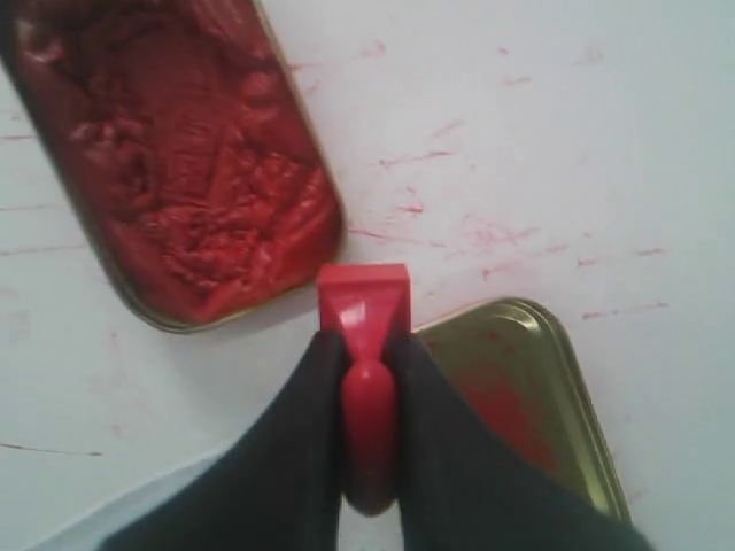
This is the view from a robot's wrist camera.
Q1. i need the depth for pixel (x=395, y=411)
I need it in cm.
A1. It's 10.0 cm away.

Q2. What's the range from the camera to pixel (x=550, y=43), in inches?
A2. Looks like 8.7 in.

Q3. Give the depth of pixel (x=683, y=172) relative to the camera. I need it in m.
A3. The camera is 0.230 m from pixel (x=683, y=172).

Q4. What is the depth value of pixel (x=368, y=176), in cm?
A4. That's 21.7 cm.

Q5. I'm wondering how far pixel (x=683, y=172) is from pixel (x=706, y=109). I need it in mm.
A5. Estimated: 27 mm.

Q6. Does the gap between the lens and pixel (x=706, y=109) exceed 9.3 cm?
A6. Yes.

